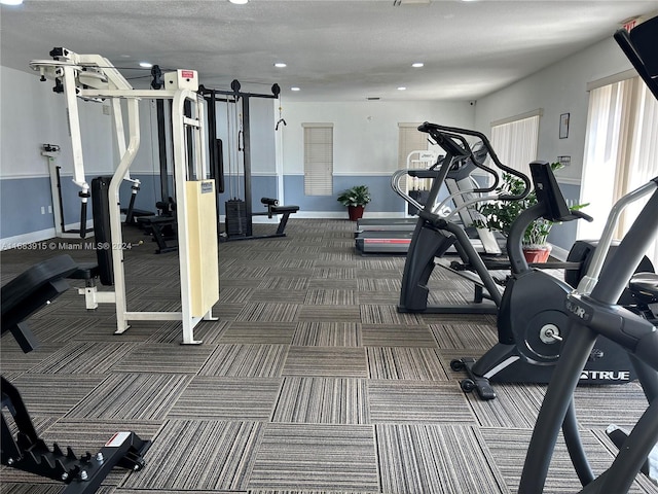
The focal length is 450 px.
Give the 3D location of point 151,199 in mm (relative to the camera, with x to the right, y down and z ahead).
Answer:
(-3419, -922, 8727)

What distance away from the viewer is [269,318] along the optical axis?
11.8ft

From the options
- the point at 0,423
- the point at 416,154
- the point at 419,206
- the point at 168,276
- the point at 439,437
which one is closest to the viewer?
the point at 0,423

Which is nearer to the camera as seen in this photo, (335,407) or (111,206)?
(335,407)

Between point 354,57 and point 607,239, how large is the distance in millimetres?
4885

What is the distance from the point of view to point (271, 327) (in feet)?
11.1

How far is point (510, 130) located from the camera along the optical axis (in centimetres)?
775

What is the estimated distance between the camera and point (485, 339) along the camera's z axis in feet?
10.4

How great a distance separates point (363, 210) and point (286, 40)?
523 cm

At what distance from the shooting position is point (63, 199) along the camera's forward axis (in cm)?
724

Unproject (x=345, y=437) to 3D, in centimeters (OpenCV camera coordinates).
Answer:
(8, 86, 203)

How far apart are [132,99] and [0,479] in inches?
87.4

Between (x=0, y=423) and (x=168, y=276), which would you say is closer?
(x=0, y=423)

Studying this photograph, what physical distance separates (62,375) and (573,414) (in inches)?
103

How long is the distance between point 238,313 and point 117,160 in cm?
633

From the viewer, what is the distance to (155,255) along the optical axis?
5.86 metres

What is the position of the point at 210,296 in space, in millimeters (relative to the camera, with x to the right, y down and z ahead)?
(-870, 366, 3318)

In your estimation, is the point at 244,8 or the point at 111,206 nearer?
the point at 111,206

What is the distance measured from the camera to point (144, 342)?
3092 millimetres

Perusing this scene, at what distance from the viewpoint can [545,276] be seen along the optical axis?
2.19 m

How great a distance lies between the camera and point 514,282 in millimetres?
2211

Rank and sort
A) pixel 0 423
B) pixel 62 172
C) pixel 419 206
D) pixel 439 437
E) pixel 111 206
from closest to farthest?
1. pixel 0 423
2. pixel 439 437
3. pixel 111 206
4. pixel 419 206
5. pixel 62 172

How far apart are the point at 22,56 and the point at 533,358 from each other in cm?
643
